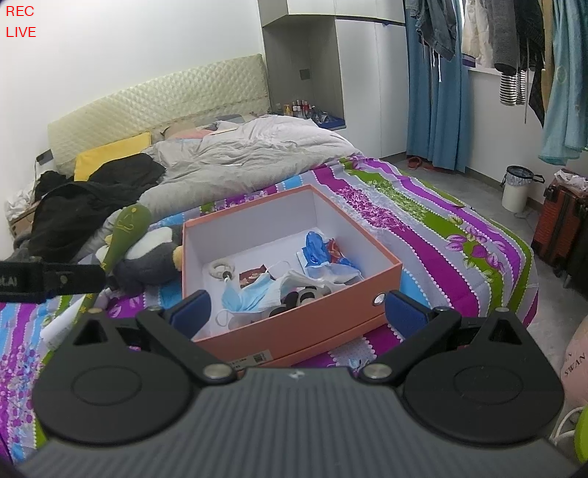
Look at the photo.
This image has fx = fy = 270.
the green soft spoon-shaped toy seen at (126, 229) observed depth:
53.5 centimetres
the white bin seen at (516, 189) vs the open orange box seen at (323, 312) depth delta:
111.0 centimetres
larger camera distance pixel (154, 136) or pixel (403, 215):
Pixel (154, 136)
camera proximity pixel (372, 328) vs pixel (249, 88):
Pixel (372, 328)
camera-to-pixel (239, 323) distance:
38.8 centimetres
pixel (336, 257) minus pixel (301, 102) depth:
-160.1 centimetres
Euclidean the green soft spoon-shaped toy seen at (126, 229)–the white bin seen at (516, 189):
214.5 centimetres
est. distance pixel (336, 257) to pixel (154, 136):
182.0 centimetres
